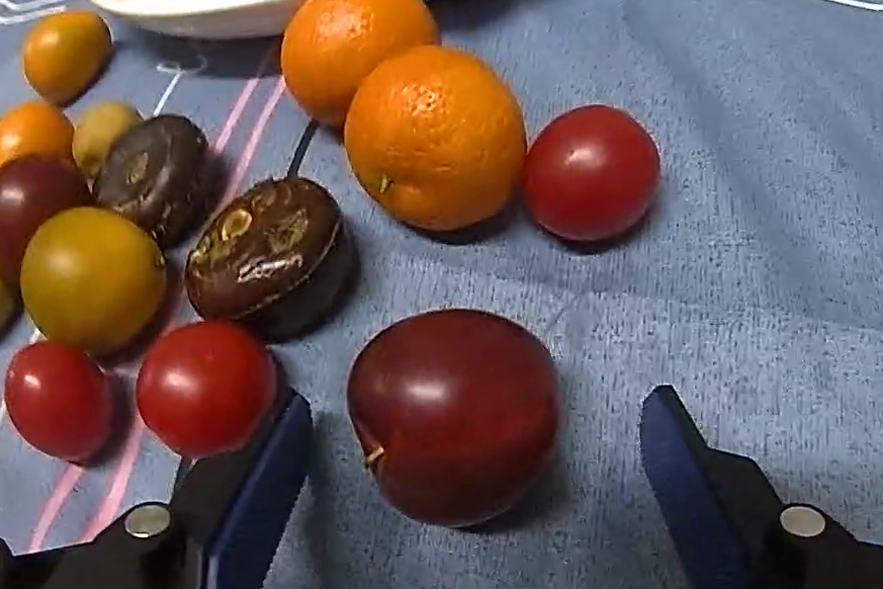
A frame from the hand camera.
(1) If the robot picked up the orange seen at 432,128, would it need to carry it left or right to reach the red tomato seen at 589,177?
Solution: right
(2) Would a 0.56 inches gap between the fingers be too small for the red tomato seen at 589,177? Write 1 for yes and 0 for no.
Solution: 1
(3) Is the orange seen at 432,128 more than 3 inches in width? Write 1 for yes and 0 for no.
Solution: 0
